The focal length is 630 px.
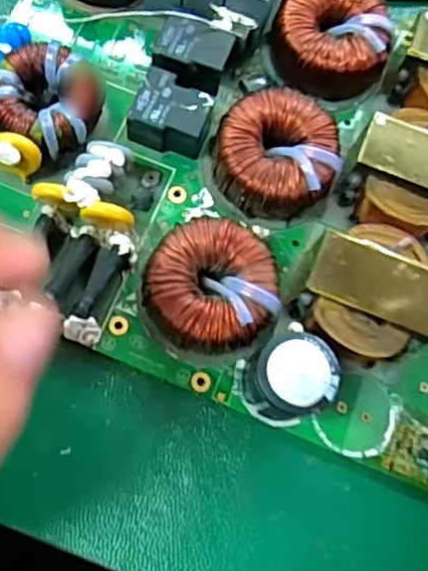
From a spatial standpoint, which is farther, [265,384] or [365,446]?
[365,446]

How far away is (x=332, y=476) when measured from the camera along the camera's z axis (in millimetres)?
244

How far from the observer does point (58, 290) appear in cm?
23.7

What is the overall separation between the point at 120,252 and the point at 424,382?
0.131m

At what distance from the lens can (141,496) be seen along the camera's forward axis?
239 mm

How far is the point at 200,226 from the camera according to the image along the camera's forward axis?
23.5cm

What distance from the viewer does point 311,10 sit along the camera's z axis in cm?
27.1

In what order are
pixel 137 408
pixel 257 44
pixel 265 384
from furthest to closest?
pixel 257 44
pixel 137 408
pixel 265 384

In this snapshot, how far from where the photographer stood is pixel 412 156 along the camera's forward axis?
248 mm

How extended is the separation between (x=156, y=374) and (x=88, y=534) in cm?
6.3

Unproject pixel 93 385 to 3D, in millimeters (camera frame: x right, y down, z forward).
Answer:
(-47, 39, 243)

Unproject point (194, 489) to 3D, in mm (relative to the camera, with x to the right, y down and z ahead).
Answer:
(-8, 77, 240)

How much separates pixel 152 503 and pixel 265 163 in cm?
13.7

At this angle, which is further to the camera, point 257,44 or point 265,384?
point 257,44

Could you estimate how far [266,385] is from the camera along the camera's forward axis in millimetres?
220

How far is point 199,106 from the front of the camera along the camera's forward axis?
25.6cm

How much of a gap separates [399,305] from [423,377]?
4.6 centimetres

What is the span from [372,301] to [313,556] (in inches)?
3.84

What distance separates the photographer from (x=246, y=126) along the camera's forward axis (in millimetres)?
251

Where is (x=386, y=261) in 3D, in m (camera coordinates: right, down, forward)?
(0.062, -0.009, 0.233)

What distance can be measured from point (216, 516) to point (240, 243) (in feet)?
0.336

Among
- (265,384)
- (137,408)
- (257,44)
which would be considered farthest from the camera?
(257,44)

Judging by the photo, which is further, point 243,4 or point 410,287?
point 243,4
